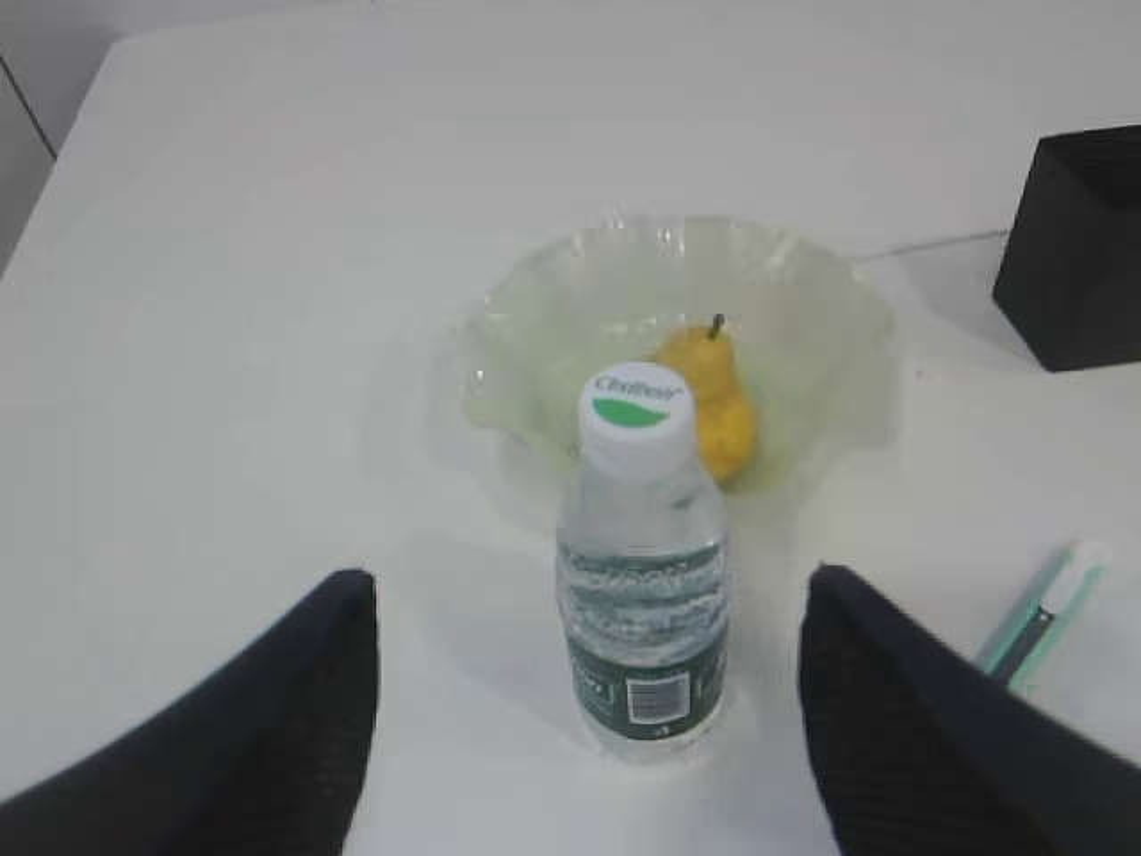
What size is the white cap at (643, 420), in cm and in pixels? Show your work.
True size ~ 3.1 cm
Edges: (579, 425), (695, 416)
Size in pixels = sqrt((695 - 579)**2 + (425 - 416)**2) = 116 px
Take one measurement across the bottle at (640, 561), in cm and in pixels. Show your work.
True size ~ 5.3 cm
Edges: (557, 561), (726, 561)
Size in pixels = 726 - 557 = 169 px
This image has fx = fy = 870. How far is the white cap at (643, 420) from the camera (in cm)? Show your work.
Distance = focal length * true size / size in pixels = 870 * 3.1 / 116 = 23.2 cm
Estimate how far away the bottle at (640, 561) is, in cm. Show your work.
Distance = focal length * true size / size in pixels = 870 * 5.3 / 169 = 27.3 cm
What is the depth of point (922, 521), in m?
0.415
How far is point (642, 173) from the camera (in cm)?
66.0
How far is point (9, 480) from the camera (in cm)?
48.7
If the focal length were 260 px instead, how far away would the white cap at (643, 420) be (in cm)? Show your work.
Distance = focal length * true size / size in pixels = 260 * 3.1 / 116 = 6.9 cm
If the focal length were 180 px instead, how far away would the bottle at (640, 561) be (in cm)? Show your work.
Distance = focal length * true size / size in pixels = 180 * 5.3 / 169 = 5.6 cm
